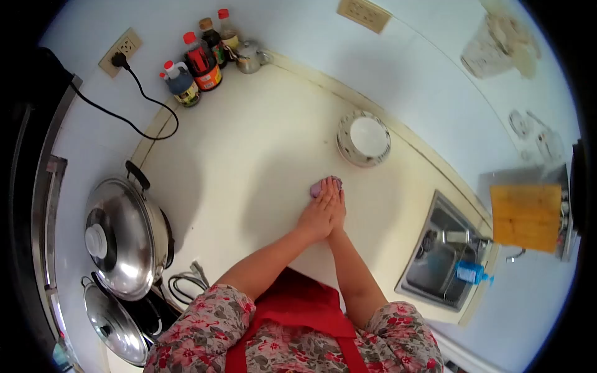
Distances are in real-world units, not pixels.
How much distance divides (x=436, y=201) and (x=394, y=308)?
56.8cm

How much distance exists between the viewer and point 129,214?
0.320 metres

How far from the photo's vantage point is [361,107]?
0.596 meters

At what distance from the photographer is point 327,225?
47.1 cm

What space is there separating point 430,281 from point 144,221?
1234 millimetres

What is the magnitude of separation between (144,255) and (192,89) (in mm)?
494

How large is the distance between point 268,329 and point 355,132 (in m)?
0.514

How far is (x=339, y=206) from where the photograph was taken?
539 millimetres

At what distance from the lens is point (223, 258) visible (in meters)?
0.532

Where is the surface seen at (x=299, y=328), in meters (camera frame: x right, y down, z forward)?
(0.010, 0.222, 0.243)

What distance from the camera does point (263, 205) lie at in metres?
0.580

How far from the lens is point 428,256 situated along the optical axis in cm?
77.8

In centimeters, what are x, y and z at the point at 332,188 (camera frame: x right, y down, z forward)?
(11.4, -0.1, 55.6)

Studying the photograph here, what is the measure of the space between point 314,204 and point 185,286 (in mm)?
499

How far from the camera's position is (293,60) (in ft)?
1.955

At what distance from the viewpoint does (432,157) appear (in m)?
0.613

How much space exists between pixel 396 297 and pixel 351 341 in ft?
1.577

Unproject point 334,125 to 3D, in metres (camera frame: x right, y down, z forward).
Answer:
(0.137, -0.213, 0.612)
